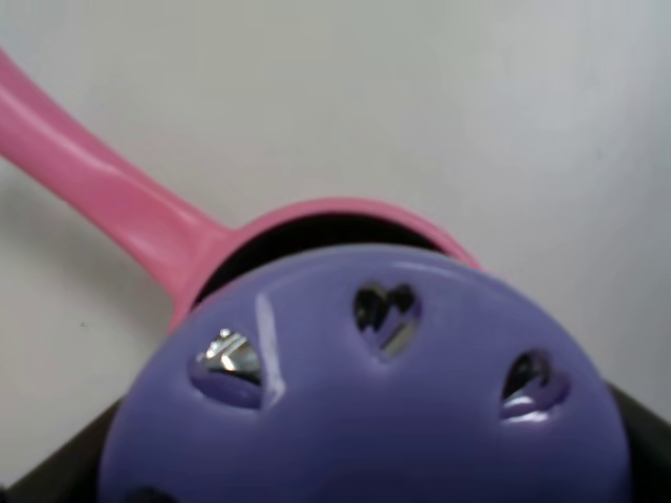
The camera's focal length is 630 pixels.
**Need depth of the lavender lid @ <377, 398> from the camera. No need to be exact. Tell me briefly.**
81 mm or so.

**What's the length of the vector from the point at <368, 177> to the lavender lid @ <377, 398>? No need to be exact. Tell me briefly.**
Roughly 123 mm.

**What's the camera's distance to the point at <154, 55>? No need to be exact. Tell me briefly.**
Approximately 197 mm.

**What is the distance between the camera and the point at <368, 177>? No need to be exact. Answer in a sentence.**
It's 196 mm away.

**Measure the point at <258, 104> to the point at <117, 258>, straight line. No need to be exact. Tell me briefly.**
Roughly 65 mm in a straight line.

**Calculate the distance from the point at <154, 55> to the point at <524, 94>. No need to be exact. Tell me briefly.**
Estimated: 115 mm.

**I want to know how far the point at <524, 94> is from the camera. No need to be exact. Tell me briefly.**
199 mm.

